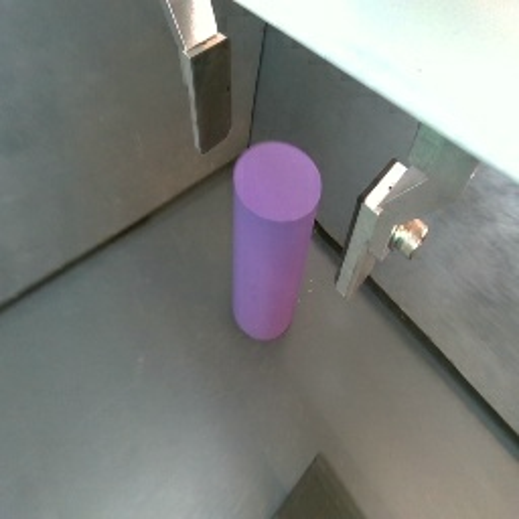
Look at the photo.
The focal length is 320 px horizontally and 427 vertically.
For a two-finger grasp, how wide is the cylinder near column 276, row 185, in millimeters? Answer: 45 millimeters
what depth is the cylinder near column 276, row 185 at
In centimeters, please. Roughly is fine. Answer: 18 centimeters
